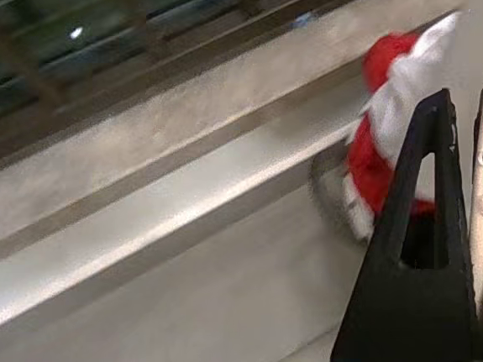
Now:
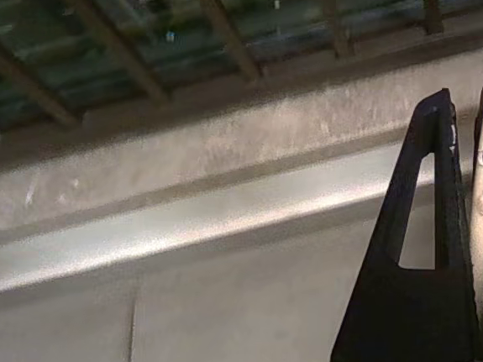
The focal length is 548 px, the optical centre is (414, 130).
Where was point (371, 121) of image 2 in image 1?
[209, 119]
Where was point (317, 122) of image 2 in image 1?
[150, 133]
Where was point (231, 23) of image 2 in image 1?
[18, 50]
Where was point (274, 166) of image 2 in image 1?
[111, 192]
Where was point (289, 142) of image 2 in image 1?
[122, 162]
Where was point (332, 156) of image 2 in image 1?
[175, 166]
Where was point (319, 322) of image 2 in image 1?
[208, 342]
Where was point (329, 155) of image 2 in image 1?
[172, 165]
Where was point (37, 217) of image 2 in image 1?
out of view
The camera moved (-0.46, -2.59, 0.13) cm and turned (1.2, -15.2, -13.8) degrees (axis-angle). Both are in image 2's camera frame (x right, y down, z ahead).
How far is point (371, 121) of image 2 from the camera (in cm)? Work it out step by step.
Same point in image 1: (209, 119)
Lens distortion: small
Without the rotation = (209, 119) rotated by (-1.2, 15.2, 13.8) degrees = (368, 102)
Shift in y = 102 - 121 = -19 px
Pixels from centre = 102 - 130 = -28 px
Depth = (focal length * move down - pixels from centre * move ahead) / shift = (548 * (-2.59) - (-28) * 0.13) / (-19) = (-1419.32 - (-3.64)) / (-19) = -1415.68 / (-19) = 74.5 cm
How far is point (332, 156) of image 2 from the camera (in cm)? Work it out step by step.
Same point in image 1: (175, 166)
Lens distortion: small
Without the rotation = (175, 166) rotated by (-1.2, 15.2, 13.8) degrees = (329, 137)
Shift in y = 137 - 156 = -19 px
Pixels from centre = 137 - 130 = 7 px
Depth = (focal length * move down - pixels from centre * move ahead) / shift = (548 * (-2.59) - 7 * 0.13) / (-19) = (-1419.32 - 0.91) / (-19) = -1420.23 / (-19) = 74.7 cm
